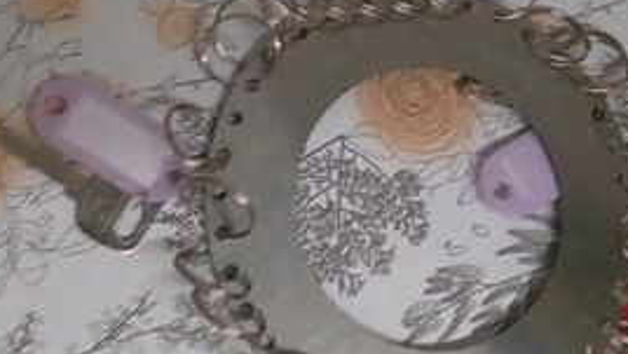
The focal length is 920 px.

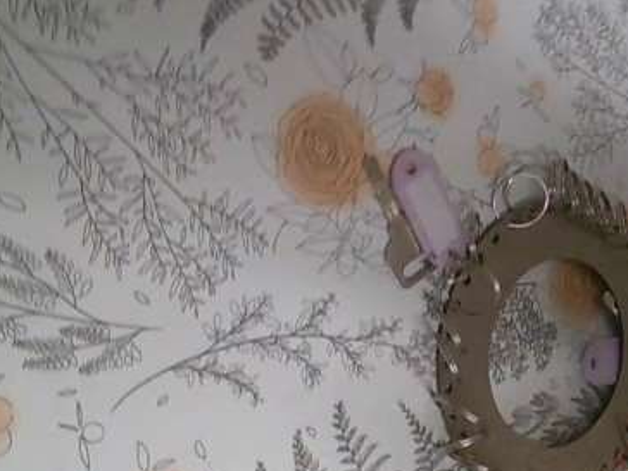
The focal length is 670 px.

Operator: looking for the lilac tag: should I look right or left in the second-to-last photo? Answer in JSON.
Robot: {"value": "left"}
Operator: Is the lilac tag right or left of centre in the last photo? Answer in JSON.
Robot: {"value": "right"}
